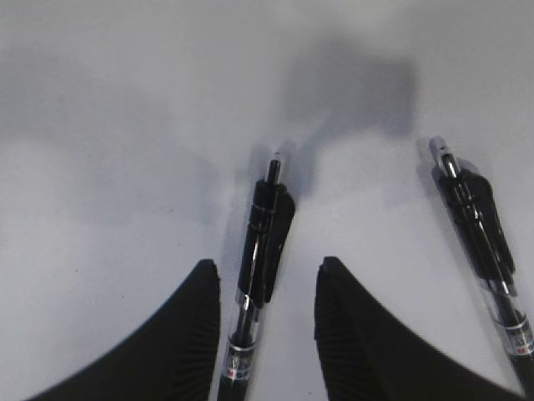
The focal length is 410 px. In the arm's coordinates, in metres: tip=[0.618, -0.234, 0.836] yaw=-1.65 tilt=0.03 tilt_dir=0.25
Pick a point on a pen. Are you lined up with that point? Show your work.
Pen: at (468, 194)
Spot straight below the gripper: (264, 222)
Error right in the picture ~ 0.072 m
Error up in the picture ~ 0.011 m
Picture right, in the arm's axes = (cos(yaw), sin(yaw)) = (cos(-1.65), sin(-1.65)) = (-0.079, -0.997)
Picture up, in the arm's axes = (-sin(yaw), cos(yaw)) = (0.997, -0.079)
Move = error right * picture right + error up * picture up = 0.072 * (-0.079, -0.997) + 0.011 * (0.997, -0.079) = (0.005, -0.073) m
Target = tip + move = (0.618, -0.234) + (0.005, -0.073) = (0.623, -0.307) m
Length of the move = sqrt(0.005**2 + (-0.073)**2) = 0.073 m
Lined up (within 0.02 m)? 0.073 >= 0.02, so no
